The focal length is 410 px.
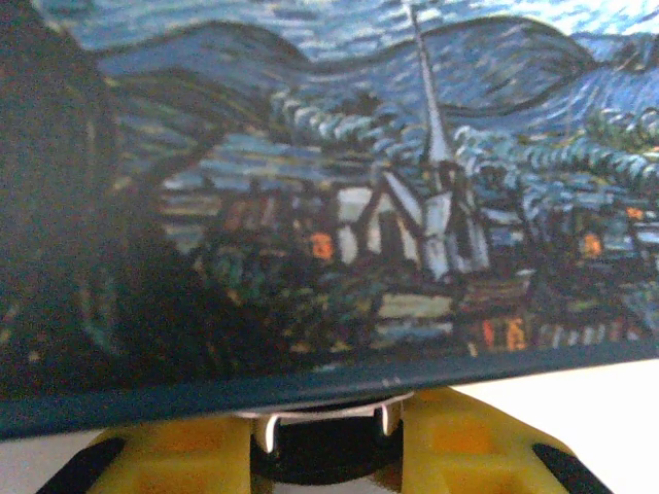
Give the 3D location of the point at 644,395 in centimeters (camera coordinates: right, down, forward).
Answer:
(11.7, 5.3, 14.6)

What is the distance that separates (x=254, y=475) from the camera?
70mm

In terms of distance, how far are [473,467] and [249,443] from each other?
0.117ft

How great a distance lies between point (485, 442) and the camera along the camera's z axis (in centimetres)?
6.8

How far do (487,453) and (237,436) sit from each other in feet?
0.134

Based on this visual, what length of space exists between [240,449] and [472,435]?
0.040 metres

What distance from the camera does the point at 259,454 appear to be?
70mm

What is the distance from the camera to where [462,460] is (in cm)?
6.0

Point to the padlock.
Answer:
[321,461]

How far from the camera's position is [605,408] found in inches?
5.50

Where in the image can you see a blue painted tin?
(340,185)

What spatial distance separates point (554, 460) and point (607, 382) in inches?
4.23

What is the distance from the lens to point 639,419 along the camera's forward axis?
0.143m

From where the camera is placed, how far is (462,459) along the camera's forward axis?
6.1 centimetres

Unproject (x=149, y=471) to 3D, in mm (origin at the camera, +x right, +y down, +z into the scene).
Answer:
(-26, 33, 59)

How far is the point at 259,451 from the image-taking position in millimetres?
70
